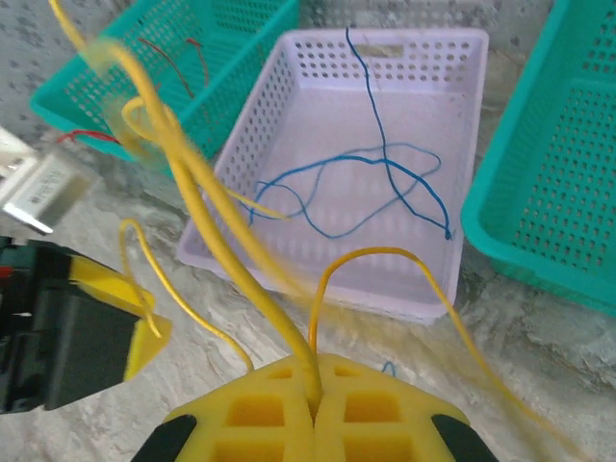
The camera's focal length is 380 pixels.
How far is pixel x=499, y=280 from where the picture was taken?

14.3 inches

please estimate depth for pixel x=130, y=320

7.7 inches

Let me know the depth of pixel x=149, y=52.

23.6 inches

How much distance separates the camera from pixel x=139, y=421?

14.7 inches

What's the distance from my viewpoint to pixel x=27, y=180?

7.0 inches

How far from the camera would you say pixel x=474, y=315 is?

13.9 inches

